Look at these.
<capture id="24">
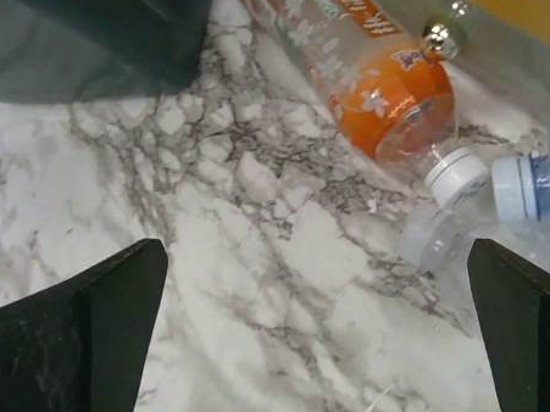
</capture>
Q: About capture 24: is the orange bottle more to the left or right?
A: Right
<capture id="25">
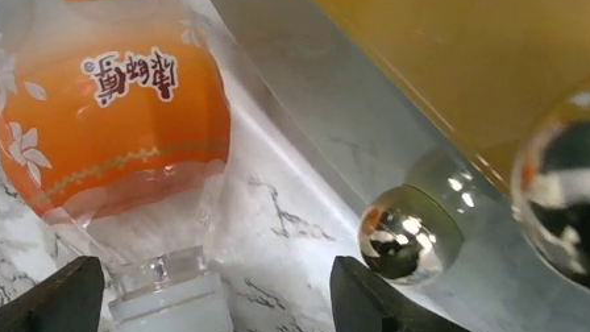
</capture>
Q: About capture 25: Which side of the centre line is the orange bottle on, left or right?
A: Left
